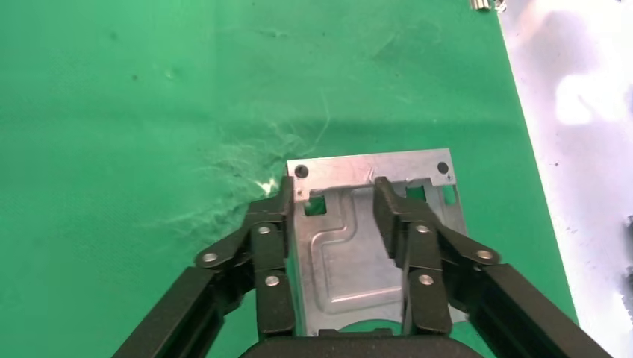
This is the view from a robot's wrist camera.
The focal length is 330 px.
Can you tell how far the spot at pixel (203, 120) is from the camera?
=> The depth is 0.204 m.
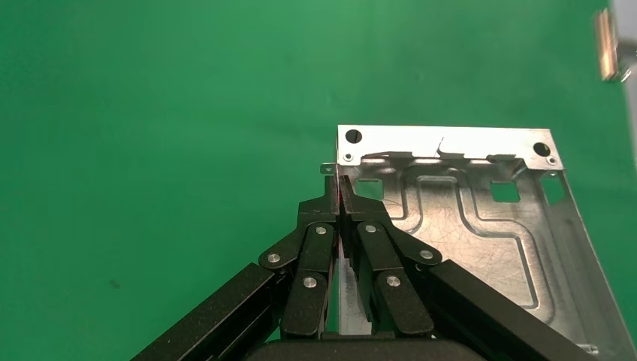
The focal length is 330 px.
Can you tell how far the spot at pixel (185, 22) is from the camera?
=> The depth is 0.264 m.
